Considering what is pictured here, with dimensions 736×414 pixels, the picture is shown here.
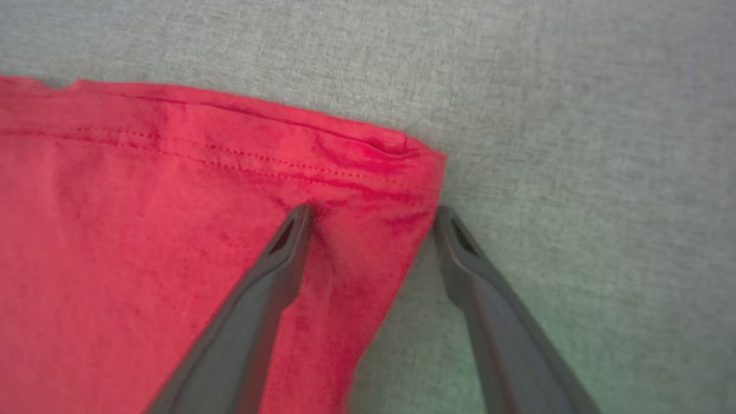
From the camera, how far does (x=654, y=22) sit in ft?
0.304

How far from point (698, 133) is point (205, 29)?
0.181 metres

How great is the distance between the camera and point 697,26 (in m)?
0.090

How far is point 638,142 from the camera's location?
0.092m

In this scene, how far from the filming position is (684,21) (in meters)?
0.091

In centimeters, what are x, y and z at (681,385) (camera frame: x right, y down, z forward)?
(9.4, 5.4, 8.7)

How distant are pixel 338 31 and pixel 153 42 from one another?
0.083 metres

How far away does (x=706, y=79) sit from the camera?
0.293 ft

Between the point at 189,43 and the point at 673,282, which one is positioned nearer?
the point at 673,282

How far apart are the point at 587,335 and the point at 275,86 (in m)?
0.136

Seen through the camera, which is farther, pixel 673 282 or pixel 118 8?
pixel 118 8

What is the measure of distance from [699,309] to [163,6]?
22.5cm

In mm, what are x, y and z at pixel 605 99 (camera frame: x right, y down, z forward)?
(76, -34, 95)

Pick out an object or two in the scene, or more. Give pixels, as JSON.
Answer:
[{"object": "garment", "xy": [156, 225]}]

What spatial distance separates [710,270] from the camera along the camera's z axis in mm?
86

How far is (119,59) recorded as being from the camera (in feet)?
0.424

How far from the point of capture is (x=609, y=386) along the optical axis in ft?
0.301

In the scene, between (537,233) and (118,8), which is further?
(118,8)
